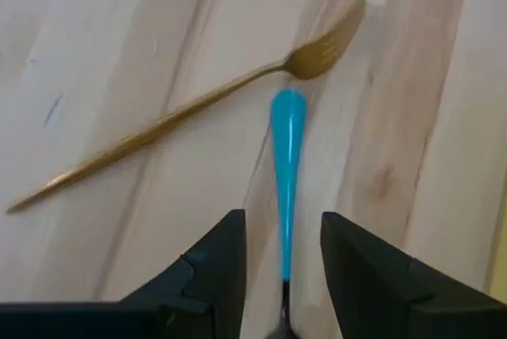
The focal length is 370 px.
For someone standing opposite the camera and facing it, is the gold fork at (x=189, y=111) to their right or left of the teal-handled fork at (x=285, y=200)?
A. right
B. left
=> A
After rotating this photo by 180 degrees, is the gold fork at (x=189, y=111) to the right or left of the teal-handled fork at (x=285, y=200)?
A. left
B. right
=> B
